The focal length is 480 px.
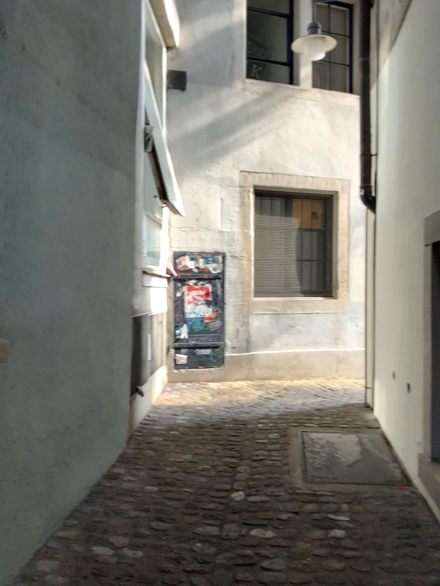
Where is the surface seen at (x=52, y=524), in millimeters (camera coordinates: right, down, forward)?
(-820, 1137, 2363)

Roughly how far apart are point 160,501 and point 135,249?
6.07 feet

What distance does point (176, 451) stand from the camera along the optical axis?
3.43m

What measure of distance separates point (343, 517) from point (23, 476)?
161cm

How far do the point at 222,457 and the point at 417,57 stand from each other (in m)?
2.80

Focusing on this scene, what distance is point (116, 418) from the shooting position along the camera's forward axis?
328 centimetres

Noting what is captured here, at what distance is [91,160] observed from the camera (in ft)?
9.17

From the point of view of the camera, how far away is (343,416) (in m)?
4.14

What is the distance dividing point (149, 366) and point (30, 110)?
2.64 meters

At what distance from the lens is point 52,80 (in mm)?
2311

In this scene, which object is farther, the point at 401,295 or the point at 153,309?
the point at 153,309

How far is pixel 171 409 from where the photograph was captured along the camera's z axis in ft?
14.1

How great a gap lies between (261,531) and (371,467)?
1.02 m

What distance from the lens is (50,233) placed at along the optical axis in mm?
2336

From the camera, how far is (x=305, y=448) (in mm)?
3471

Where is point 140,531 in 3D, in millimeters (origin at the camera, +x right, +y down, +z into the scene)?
(-407, 1204, 2430)

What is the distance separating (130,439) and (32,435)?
1.49 meters

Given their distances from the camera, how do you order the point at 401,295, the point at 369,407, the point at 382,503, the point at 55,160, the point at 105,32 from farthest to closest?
the point at 369,407 > the point at 401,295 > the point at 105,32 > the point at 382,503 > the point at 55,160

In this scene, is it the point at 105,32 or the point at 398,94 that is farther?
the point at 398,94

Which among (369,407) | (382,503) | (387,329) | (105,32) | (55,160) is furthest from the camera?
(369,407)

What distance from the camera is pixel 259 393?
483 cm

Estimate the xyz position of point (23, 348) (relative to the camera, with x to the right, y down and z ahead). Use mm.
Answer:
(-863, 247, 2113)

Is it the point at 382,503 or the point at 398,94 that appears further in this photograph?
the point at 398,94
